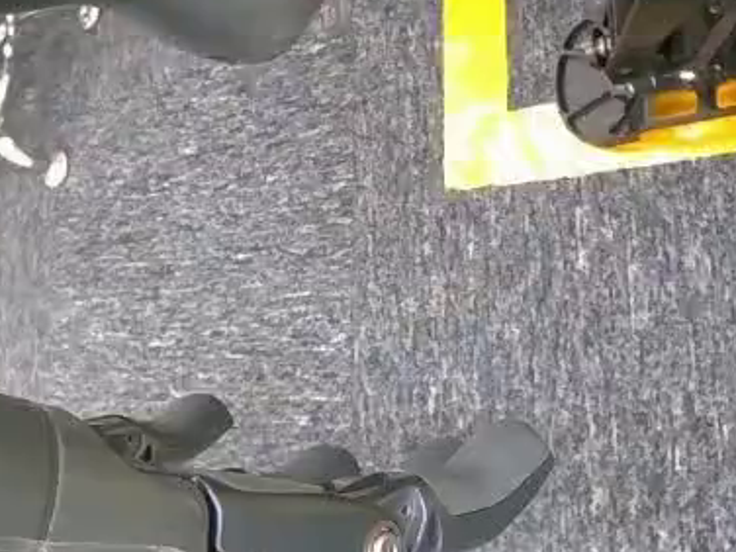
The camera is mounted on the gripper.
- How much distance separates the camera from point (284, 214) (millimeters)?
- 848 millimeters
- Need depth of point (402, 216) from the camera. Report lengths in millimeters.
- 758 millimeters
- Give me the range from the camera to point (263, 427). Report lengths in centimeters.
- 83.6 centimeters
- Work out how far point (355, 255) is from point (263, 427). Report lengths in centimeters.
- 19.7 centimeters
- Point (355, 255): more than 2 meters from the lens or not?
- no
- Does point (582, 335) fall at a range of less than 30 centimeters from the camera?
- no
